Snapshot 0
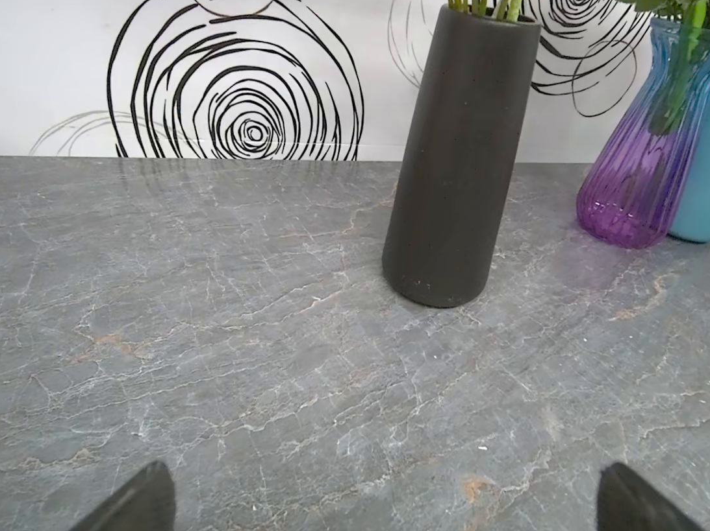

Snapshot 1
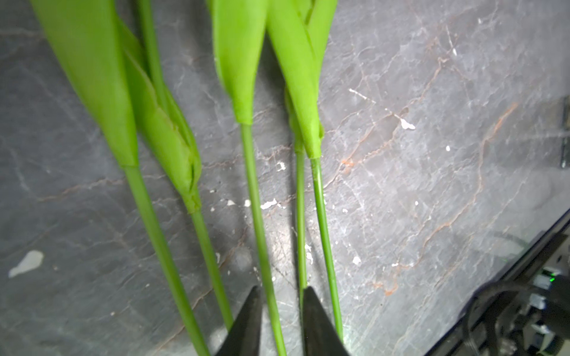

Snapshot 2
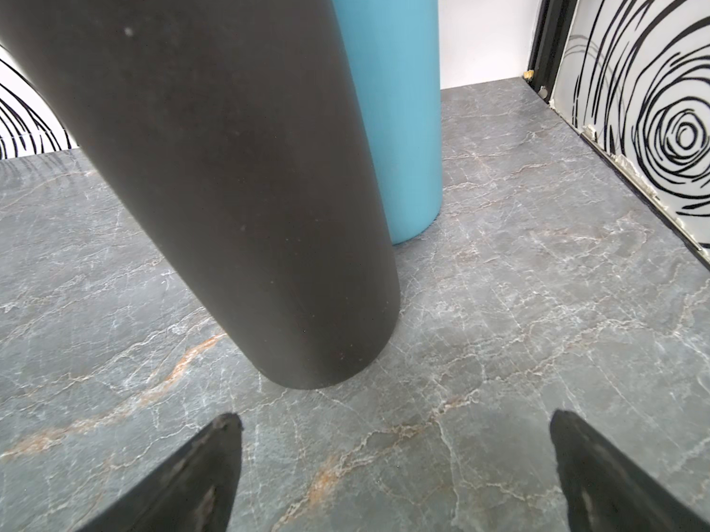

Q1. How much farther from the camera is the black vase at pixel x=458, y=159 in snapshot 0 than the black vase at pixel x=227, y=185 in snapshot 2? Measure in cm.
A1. 21.4 cm

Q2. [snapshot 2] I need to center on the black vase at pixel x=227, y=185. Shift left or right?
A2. Left

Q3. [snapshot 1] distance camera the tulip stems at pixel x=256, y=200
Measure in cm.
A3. 10.7 cm

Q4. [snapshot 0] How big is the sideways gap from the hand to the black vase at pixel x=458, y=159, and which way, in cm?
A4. Right 4.9 cm

